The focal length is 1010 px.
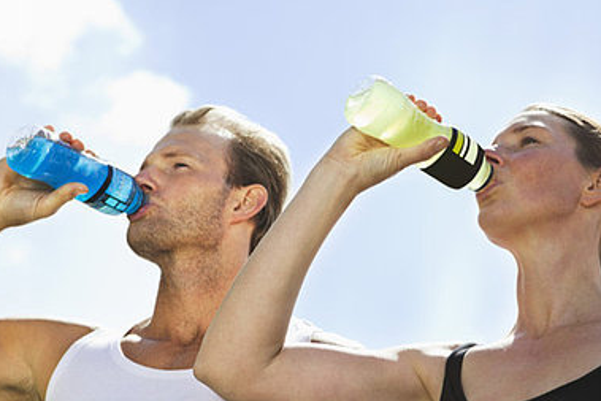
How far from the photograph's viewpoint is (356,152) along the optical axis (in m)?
2.87

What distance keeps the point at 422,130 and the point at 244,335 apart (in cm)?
76

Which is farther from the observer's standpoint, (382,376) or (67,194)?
(67,194)

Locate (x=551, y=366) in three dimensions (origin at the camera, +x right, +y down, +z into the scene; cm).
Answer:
(63, 42, 254)

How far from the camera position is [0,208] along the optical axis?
3.30 meters

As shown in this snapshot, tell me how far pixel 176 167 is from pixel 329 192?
39.3 inches

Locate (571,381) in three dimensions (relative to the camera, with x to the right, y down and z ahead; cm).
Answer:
(65, 43, 244)

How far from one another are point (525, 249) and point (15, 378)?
1725 millimetres

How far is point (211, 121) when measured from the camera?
152 inches

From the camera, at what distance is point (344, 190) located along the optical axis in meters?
2.81

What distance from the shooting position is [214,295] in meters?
3.52

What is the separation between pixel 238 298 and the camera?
2.71m

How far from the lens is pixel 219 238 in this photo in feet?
11.8

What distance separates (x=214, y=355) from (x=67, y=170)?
3.28ft

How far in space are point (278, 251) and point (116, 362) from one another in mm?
793

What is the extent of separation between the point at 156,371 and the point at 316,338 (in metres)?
0.52

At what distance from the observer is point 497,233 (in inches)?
113

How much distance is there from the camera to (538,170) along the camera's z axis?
2845 millimetres

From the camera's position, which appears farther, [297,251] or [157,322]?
[157,322]

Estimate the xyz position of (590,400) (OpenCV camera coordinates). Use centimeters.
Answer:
(68, 47, 236)
